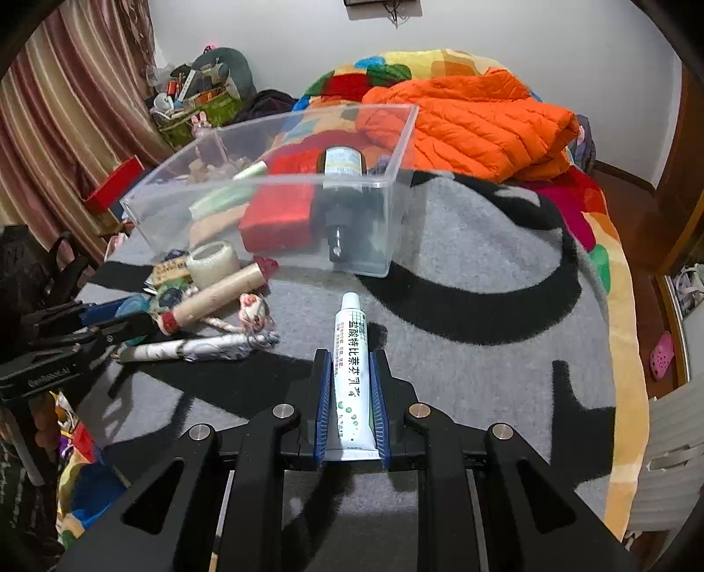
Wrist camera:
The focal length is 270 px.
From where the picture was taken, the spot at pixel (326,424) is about 0.083m away.
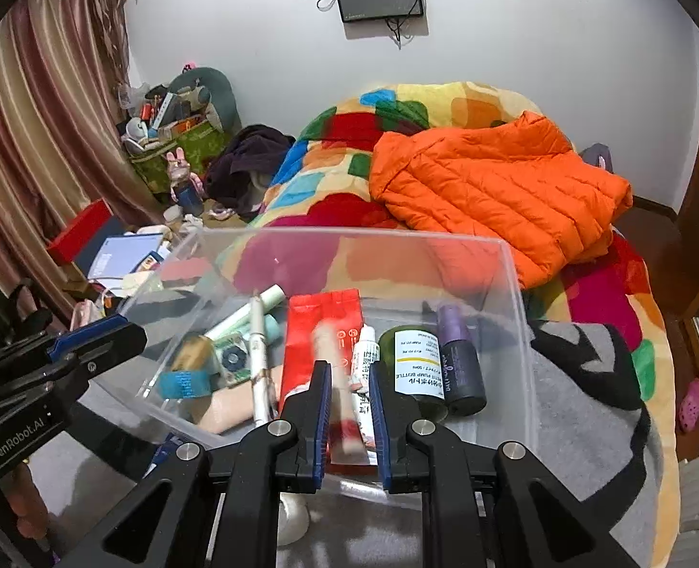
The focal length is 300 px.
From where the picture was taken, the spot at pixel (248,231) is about 0.226m away.
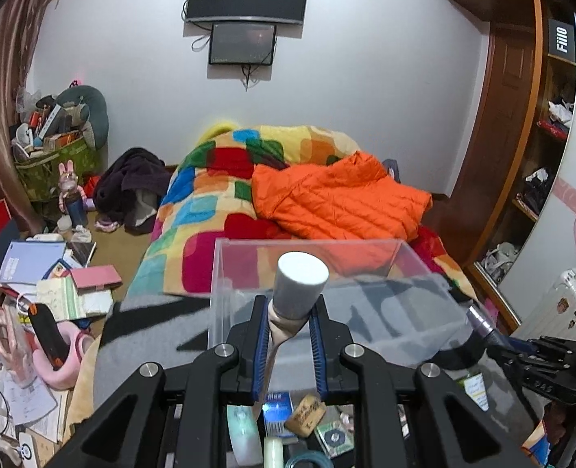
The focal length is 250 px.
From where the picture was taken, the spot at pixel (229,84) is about 1.394m away.
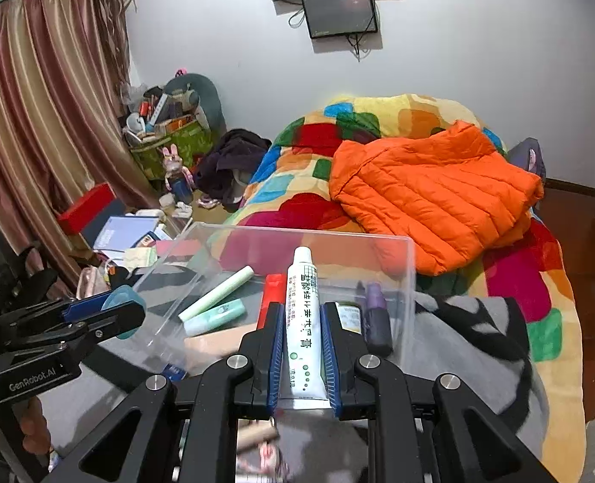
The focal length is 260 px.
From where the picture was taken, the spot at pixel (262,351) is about 0.082m away.
